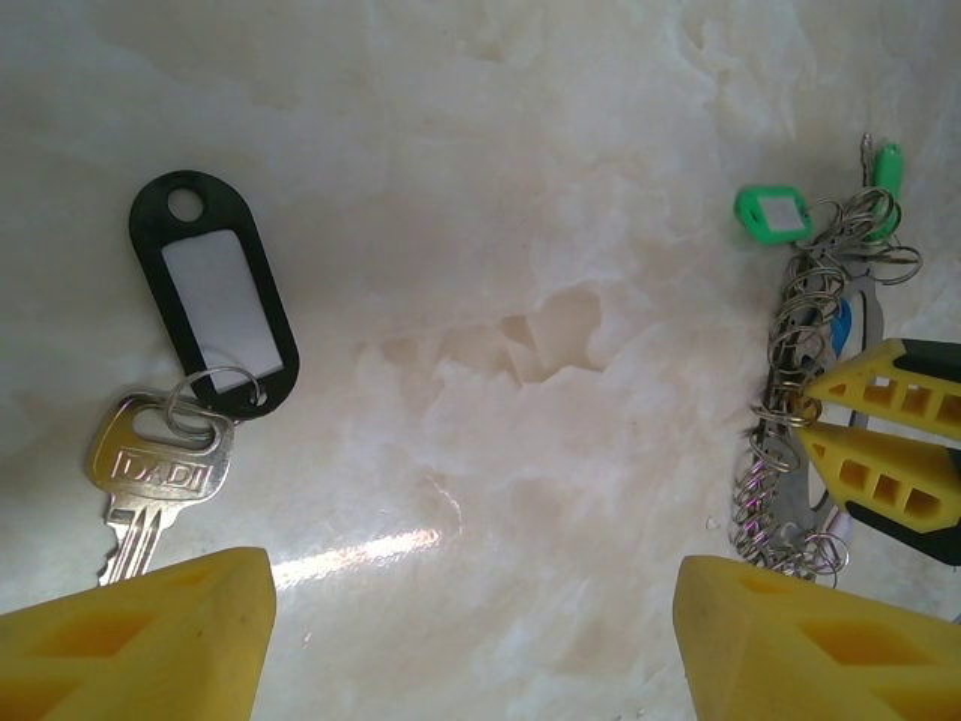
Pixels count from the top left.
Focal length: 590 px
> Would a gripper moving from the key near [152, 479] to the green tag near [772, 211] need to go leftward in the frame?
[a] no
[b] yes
[a]
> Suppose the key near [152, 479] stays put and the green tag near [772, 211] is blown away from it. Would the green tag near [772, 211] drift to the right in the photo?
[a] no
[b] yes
[b]
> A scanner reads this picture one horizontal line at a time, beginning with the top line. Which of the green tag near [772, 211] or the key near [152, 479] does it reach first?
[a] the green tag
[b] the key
[a]
